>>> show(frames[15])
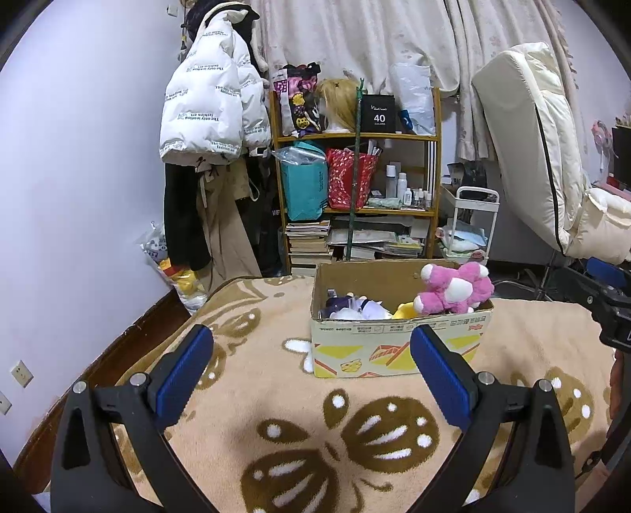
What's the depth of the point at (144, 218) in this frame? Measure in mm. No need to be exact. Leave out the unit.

939

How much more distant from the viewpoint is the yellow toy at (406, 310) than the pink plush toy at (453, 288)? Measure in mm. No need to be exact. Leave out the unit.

95

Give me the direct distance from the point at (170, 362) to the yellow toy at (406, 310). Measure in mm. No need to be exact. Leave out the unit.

350

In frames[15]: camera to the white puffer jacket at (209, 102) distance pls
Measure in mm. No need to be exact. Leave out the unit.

617

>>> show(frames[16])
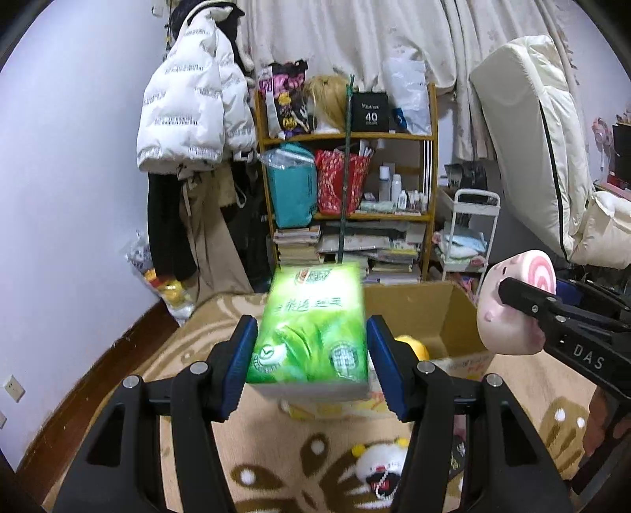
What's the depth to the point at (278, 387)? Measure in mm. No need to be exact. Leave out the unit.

97

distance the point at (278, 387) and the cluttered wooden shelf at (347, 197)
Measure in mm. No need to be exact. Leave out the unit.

892

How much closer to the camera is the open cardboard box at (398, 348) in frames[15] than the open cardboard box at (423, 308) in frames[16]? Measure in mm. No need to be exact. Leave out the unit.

65

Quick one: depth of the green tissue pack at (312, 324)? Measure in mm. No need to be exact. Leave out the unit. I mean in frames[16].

110

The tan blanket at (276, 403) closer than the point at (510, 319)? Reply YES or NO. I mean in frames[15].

YES

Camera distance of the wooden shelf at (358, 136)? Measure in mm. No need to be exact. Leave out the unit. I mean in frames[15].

855

